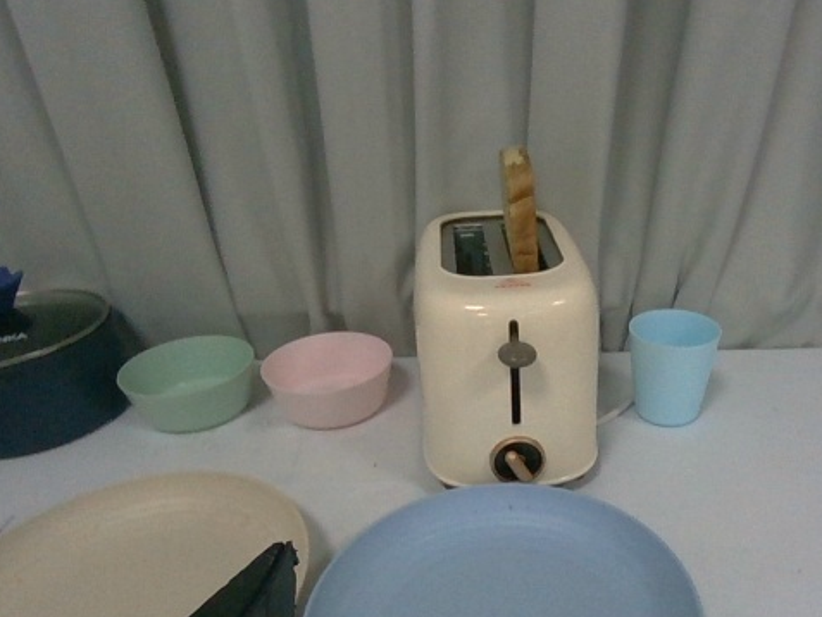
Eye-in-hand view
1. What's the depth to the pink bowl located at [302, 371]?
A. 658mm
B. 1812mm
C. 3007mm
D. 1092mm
A
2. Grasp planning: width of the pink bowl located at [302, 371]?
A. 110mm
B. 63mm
A
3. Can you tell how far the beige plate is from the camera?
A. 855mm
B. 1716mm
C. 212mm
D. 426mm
D
